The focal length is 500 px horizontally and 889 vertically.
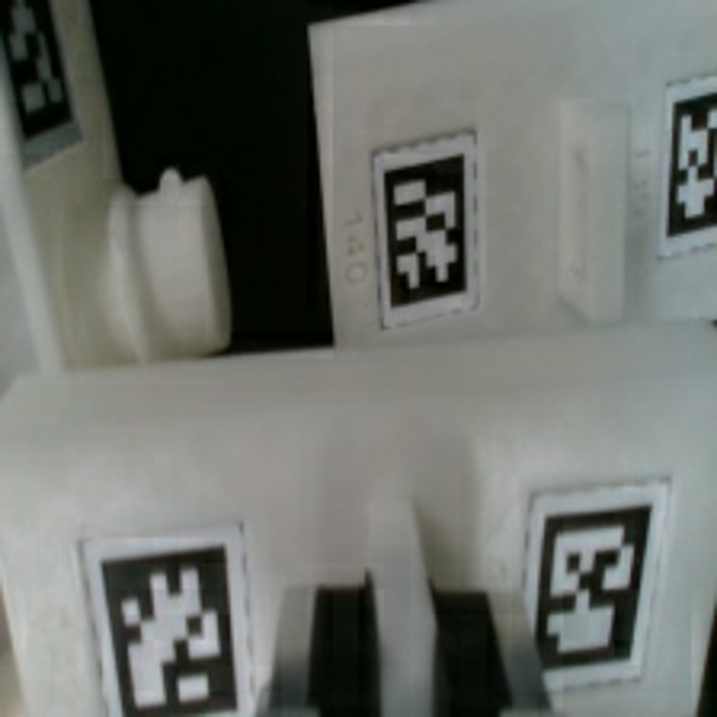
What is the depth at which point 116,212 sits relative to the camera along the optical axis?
9.5 cm

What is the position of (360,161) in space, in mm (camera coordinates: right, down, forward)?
(-1, -26, 121)

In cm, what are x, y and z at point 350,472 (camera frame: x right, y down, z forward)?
(-0.2, 1.0, 7.4)

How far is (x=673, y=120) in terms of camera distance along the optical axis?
128 mm

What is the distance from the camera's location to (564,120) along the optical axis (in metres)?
0.122

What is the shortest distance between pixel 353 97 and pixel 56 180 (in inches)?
2.43

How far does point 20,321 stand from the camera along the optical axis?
0.420 feet

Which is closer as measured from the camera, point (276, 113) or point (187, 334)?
point (187, 334)

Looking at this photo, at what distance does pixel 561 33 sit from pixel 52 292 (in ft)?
0.368

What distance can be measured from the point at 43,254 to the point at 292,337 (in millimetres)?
64

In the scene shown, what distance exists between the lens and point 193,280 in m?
0.095

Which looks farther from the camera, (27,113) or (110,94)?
(110,94)

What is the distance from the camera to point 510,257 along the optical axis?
0.424ft

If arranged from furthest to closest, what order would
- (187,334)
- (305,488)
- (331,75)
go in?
(331,75) > (187,334) > (305,488)

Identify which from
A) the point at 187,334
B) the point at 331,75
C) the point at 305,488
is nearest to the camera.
the point at 305,488

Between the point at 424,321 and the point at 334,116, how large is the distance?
3.7 cm

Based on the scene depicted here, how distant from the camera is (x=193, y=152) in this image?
12.7cm

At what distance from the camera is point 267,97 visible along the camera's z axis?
12.6 centimetres

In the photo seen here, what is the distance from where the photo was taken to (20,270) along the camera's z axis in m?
0.085

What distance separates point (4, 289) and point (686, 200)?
17.4 centimetres

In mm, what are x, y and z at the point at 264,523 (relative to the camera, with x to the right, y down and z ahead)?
(-15, 14, 75)

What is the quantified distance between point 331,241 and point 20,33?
0.065 meters

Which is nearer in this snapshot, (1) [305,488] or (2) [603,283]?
(1) [305,488]
